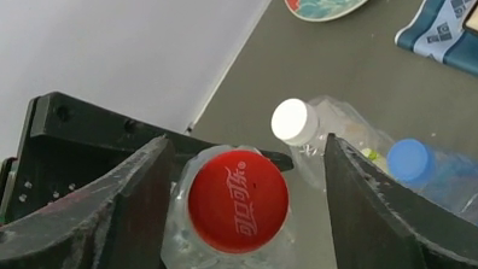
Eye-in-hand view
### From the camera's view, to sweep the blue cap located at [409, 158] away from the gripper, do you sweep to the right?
Yes

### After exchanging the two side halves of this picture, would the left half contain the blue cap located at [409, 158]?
Yes

